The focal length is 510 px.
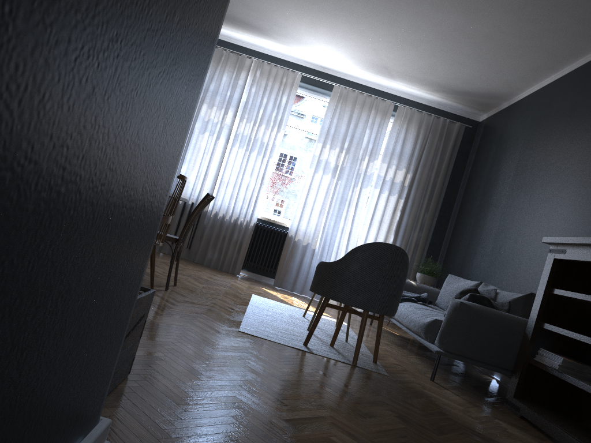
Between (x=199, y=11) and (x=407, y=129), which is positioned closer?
(x=199, y=11)

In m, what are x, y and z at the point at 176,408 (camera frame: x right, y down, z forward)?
(-0.40, 0.59, 1.70)

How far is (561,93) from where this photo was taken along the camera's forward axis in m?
4.90

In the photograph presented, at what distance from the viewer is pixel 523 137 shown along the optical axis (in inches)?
214

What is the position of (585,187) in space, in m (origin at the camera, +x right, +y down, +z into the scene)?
(2.28, -0.33, 4.02)

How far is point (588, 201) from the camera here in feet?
12.9

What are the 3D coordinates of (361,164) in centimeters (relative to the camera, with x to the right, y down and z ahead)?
(86, -86, 668)

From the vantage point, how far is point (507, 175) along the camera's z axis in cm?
557

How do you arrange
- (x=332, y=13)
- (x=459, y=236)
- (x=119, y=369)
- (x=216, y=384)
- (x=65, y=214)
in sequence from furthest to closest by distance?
(x=459, y=236) → (x=332, y=13) → (x=216, y=384) → (x=119, y=369) → (x=65, y=214)

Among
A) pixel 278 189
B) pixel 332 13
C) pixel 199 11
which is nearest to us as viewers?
pixel 199 11

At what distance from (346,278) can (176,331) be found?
113 centimetres

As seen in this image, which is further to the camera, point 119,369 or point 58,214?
point 119,369

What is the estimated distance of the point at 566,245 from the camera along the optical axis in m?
3.26

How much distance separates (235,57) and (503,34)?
3397 mm

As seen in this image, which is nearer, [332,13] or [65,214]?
[65,214]

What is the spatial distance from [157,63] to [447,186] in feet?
21.3

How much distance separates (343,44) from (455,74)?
132 cm

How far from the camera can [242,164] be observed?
664cm

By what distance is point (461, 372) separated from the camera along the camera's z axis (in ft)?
14.1

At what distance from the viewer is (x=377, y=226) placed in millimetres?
6741

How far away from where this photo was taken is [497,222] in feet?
17.9

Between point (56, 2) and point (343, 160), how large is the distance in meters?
6.26

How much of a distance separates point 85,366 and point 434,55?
5.34 meters
